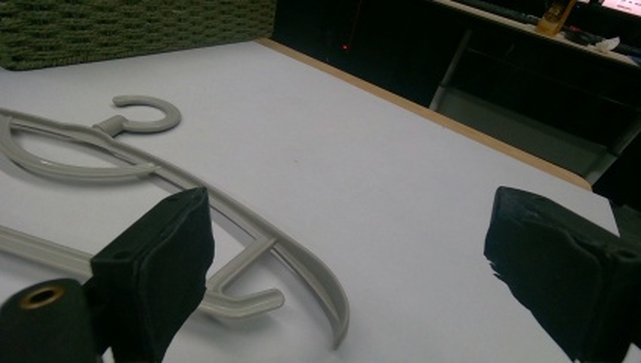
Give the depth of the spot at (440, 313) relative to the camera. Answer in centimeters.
Maybe 20.0 centimeters.
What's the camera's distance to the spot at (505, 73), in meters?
Somewhere near 1.535 meters.
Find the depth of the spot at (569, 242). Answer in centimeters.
Somewhere near 6.7 centimeters.
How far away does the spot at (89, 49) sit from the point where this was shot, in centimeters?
About 34.3 centimeters from the camera.
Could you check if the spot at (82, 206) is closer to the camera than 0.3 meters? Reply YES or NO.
YES
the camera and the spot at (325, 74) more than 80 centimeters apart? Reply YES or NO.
NO
